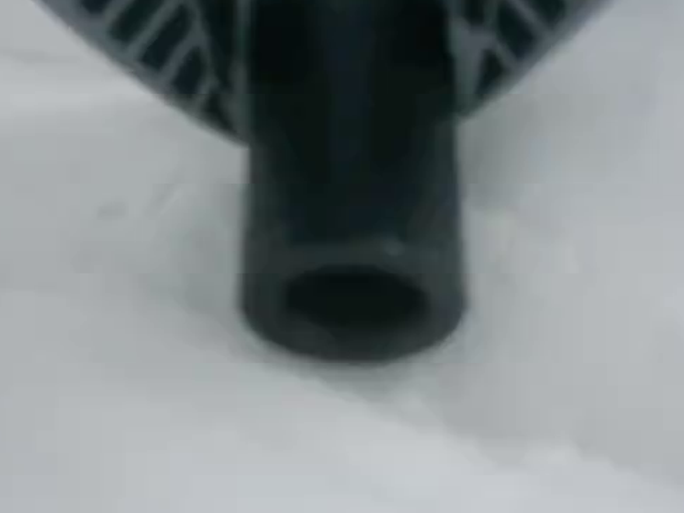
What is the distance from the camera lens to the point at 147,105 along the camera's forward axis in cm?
12.1

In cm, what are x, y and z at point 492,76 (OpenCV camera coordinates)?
(2.3, -2.8, 9.8)

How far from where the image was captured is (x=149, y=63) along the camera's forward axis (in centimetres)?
8.7

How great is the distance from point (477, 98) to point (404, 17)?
0.019m

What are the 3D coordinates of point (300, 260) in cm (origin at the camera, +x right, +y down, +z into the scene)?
(-0.6, 0.1, 9.2)

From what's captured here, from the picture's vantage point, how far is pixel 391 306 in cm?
10.8

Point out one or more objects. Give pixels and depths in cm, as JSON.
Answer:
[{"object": "sleeve", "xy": [351, 216], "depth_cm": 8.8}]

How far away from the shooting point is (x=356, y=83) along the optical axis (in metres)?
0.090

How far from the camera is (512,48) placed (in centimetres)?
9.2

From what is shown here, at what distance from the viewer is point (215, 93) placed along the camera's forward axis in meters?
0.099

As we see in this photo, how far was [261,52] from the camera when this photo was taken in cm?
10.0

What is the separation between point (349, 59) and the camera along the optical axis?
0.300 ft
